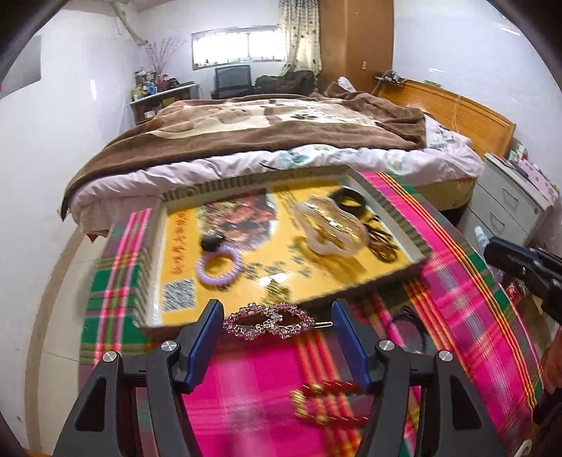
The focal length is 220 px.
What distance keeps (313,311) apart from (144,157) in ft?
2.26

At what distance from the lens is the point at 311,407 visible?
0.14 metres

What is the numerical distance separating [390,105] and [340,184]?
53.83 inches

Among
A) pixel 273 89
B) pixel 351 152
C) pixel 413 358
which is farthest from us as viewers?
pixel 273 89

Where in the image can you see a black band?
(348, 198)

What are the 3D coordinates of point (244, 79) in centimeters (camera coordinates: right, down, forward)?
(-40.0, -195.9, 197.4)

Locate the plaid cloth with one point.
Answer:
(474, 299)

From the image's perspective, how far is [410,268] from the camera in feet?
0.67

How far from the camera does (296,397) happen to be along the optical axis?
0.14 meters

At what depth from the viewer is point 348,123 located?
90.9 centimetres

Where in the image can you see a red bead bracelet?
(327, 401)

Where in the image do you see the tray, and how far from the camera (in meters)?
[415, 242], 0.237 meters

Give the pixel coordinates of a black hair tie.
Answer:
[418, 324]

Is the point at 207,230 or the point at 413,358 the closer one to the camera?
the point at 413,358

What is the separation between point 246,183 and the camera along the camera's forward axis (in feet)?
1.11

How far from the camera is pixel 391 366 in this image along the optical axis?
0.204 feet

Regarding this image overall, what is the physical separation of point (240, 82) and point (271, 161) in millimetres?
2244

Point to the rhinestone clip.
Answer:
(270, 322)

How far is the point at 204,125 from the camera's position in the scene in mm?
792

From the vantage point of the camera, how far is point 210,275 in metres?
0.23

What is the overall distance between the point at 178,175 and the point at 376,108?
141.5 centimetres

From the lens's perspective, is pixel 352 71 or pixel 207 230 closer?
pixel 207 230

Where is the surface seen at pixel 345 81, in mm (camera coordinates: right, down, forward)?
(632, -1551, 1532)
